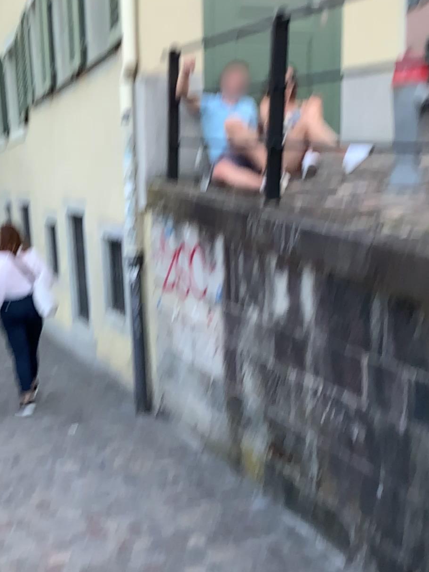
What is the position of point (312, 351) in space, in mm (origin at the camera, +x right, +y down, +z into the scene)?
(460, 307, 3516)

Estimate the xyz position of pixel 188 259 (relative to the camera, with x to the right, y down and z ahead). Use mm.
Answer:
(-169, -174, 4990)

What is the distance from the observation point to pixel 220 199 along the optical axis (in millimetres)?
4369

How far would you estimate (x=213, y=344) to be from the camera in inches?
185

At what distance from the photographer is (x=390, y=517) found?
299cm

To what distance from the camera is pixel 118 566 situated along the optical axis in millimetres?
3473

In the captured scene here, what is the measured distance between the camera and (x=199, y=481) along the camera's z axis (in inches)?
180

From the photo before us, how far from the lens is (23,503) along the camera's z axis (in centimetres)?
434

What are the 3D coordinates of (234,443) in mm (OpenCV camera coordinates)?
(124, 949, 4484)

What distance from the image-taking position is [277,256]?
368 centimetres

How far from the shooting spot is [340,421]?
131 inches

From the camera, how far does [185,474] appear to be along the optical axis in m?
4.71
